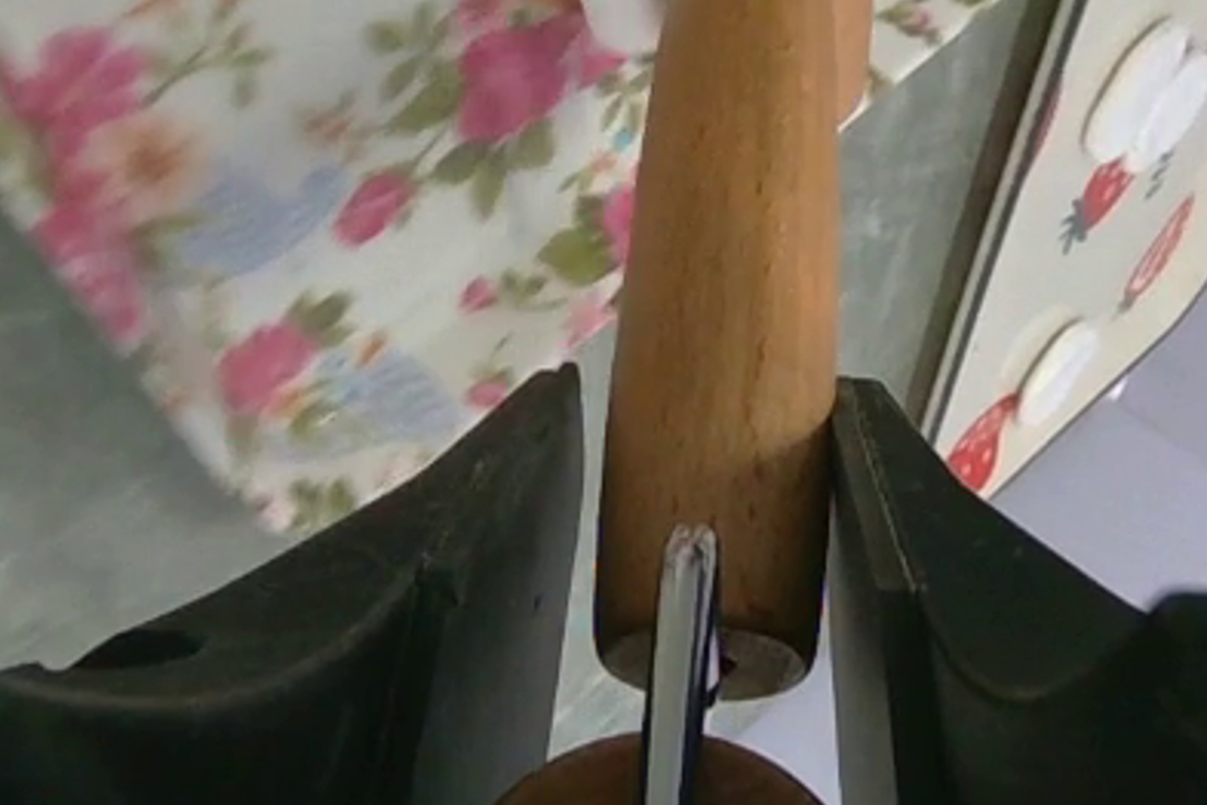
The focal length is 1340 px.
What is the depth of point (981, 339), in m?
0.491
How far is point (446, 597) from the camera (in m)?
0.086
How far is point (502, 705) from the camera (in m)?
0.103
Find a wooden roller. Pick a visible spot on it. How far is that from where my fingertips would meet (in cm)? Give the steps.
Where the fingertips would meet: at (700, 404), depth: about 14.9 cm
Wooden roller: at (723, 379), depth: about 13.0 cm
Forward = object depth - fingertip depth = 13.0 - 14.9 = -1.9 cm
Right of the fingertips: about 0.3 cm
Down from the fingertips: about -0.5 cm
Total distance = sqrt(forward^2 + right^2 + down^2) = sqrt((-1.9)^2 + 0.3^2 + (-0.5)^2) = 2.0 cm
